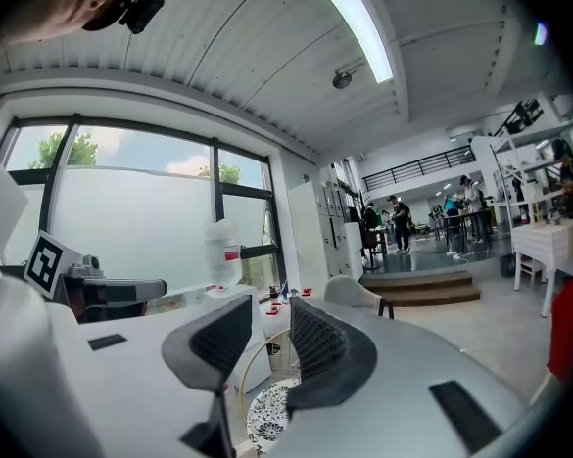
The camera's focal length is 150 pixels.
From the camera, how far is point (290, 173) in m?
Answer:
Approximately 2.21 metres
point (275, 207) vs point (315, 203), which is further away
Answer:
Point (275, 207)
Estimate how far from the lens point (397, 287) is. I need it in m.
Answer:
Approximately 1.91 metres
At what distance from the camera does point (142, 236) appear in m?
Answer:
Approximately 1.00 metres
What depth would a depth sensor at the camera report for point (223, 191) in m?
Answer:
Approximately 1.62 metres
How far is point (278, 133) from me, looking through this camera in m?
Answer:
Approximately 2.01 metres
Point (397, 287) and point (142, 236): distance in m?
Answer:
Approximately 3.22 metres
